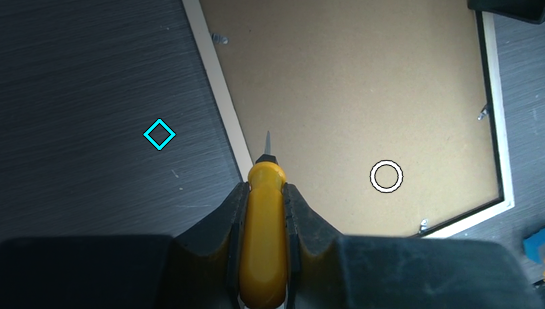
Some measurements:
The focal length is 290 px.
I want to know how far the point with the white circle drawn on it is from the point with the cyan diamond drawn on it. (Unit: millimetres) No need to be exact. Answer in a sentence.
The 3D distance between the point with the white circle drawn on it and the point with the cyan diamond drawn on it comes to 263 mm.
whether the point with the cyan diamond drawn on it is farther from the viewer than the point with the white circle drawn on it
nope
